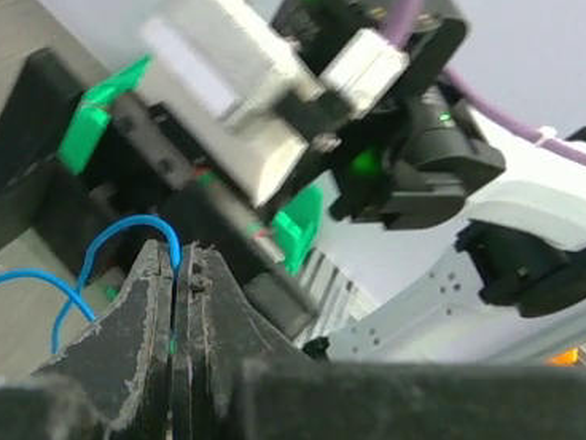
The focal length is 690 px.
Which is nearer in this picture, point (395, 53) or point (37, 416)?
point (37, 416)

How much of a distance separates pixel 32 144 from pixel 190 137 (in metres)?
0.05

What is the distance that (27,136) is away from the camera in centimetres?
22.4

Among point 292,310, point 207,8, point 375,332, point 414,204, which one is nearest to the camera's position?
point 207,8

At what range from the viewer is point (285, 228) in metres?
0.90

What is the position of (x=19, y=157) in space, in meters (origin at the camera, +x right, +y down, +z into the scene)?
(-0.095, -0.022, 0.227)

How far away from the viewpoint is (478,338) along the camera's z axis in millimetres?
1057

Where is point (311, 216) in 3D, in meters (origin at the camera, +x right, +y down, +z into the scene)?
(0.023, -0.007, 1.009)

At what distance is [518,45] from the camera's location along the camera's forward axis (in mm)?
842

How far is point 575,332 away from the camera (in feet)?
3.26

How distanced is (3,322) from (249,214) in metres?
0.48

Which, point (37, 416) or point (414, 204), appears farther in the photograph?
point (414, 204)

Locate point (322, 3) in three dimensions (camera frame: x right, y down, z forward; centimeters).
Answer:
(1.0, -7.9, 25.0)

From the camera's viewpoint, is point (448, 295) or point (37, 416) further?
point (448, 295)

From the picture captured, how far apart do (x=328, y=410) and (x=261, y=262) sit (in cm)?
19.2

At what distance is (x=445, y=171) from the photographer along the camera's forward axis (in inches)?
13.12

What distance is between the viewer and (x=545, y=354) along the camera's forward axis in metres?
1.03

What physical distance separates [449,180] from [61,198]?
0.18 metres

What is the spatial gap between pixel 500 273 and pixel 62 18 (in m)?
0.70

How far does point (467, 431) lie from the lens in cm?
3.4

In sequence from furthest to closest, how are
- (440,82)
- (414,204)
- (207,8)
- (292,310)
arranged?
(440,82)
(414,204)
(292,310)
(207,8)

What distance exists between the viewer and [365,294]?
1.08 metres

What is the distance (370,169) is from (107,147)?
0.13 metres
